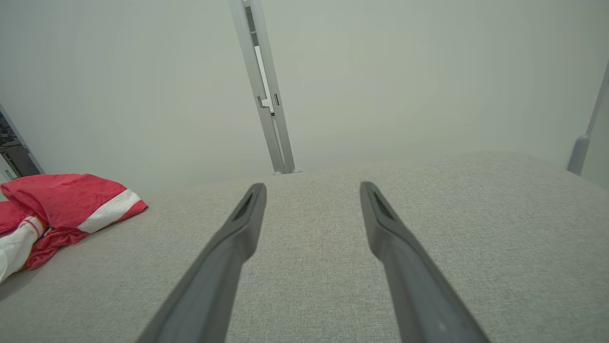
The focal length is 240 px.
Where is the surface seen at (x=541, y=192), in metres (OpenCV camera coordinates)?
(0.330, 0.030, 0.319)

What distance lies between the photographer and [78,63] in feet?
2.393

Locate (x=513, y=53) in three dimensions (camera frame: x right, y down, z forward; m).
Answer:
(0.566, -0.319, 0.619)

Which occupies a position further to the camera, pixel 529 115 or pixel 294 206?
pixel 529 115

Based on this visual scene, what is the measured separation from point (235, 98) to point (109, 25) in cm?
42.7

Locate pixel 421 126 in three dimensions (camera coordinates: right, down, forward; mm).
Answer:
(360, -136, 728)

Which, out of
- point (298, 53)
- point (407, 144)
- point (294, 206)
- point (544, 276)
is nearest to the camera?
point (544, 276)

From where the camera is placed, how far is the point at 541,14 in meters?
0.574

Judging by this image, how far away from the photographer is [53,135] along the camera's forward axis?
85.2 cm

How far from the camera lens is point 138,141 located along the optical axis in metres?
0.835

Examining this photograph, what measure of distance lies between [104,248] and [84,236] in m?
0.087

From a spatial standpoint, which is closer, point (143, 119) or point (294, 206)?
point (294, 206)

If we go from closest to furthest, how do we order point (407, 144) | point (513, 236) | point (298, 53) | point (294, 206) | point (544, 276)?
point (544, 276), point (513, 236), point (294, 206), point (298, 53), point (407, 144)

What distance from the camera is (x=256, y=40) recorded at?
674mm

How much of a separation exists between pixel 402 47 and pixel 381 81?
3.92 inches

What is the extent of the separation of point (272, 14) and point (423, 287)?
741mm

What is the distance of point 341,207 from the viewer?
35.2 cm

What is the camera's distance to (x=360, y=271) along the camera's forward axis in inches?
9.81

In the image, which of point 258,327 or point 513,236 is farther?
point 513,236

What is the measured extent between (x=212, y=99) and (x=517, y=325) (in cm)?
81.4

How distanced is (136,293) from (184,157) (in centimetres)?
64.8

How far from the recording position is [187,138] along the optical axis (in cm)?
81.3

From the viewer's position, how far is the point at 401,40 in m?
0.632
